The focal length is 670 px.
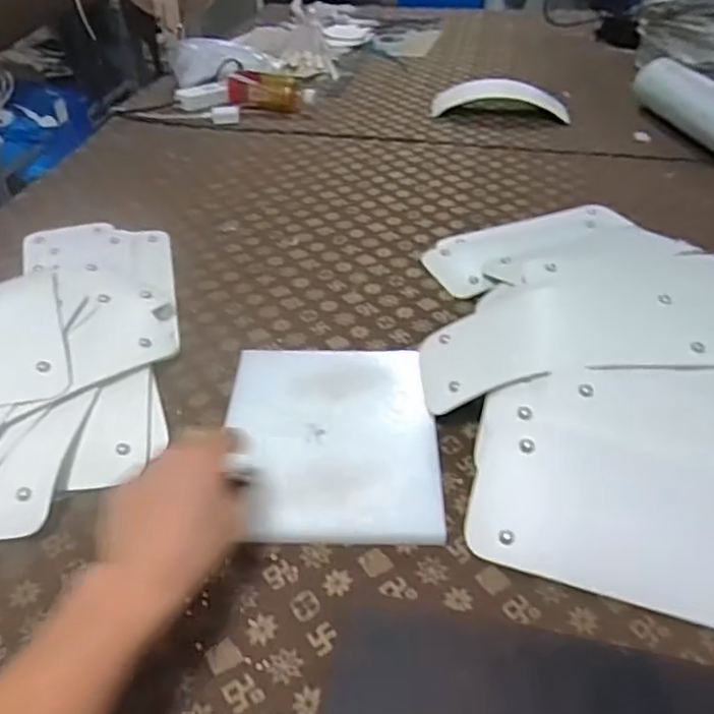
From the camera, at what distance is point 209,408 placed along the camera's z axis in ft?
2.19

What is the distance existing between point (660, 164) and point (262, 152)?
661mm

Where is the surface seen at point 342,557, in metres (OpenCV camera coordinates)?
(-0.012, 0.162, 0.538)

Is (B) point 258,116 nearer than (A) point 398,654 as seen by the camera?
No

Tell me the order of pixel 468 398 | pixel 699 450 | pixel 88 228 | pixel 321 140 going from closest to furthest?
pixel 699 450 < pixel 468 398 < pixel 88 228 < pixel 321 140

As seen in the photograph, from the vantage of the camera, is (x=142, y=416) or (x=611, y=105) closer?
(x=142, y=416)

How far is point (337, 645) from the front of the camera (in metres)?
0.48

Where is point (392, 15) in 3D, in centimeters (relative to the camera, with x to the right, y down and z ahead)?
(10.1, -98.0, 191.6)

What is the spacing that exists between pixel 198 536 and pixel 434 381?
0.30m

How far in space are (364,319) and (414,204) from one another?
0.971ft

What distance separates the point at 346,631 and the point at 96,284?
467mm

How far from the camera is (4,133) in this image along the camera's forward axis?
2425mm

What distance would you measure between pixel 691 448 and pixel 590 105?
998 millimetres

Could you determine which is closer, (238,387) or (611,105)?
(238,387)

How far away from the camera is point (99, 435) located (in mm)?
606

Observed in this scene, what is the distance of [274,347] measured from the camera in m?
0.75

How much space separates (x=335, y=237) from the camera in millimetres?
936

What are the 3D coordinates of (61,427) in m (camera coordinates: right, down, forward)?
(-0.265, 0.063, 0.599)

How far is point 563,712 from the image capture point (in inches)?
17.60

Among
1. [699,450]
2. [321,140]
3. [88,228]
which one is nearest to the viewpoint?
[699,450]

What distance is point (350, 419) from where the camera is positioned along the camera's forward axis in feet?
2.08

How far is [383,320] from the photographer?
2.570 feet

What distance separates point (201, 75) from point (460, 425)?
106.2cm
